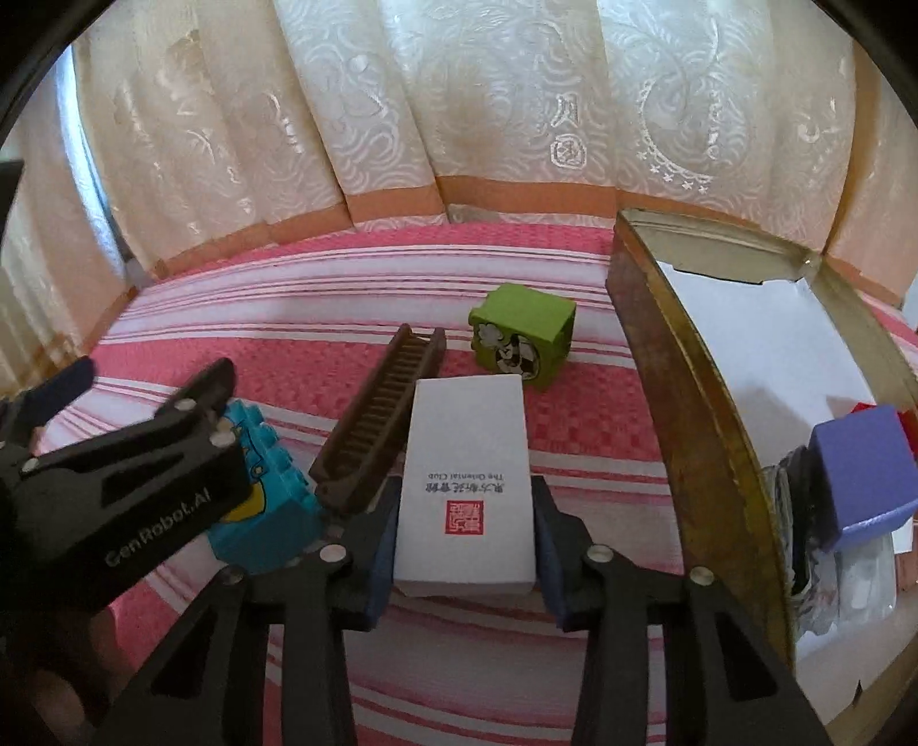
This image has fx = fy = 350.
The white box at [463, 540] measures 4.0 centimeters across.
The white box at [463, 540] appears at a camera distance of 9.4 centimeters.
From where the picture was taken, the green football-printed block is about 14.5 centimeters away.
